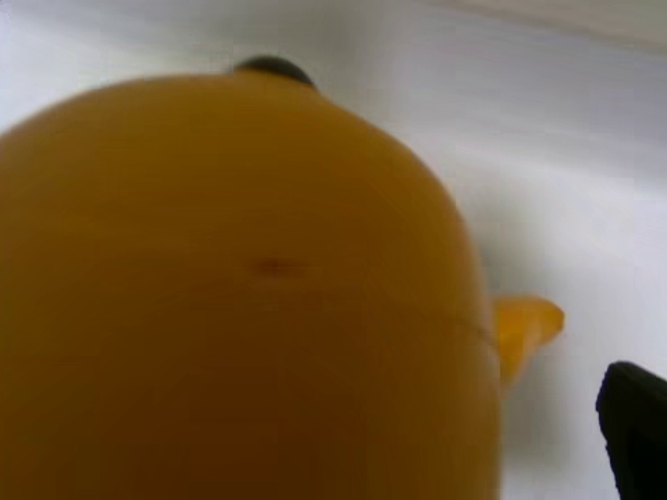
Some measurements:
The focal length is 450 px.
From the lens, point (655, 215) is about 148 mm away.
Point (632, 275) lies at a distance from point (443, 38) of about 119 mm.
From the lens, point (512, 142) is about 166 mm away.
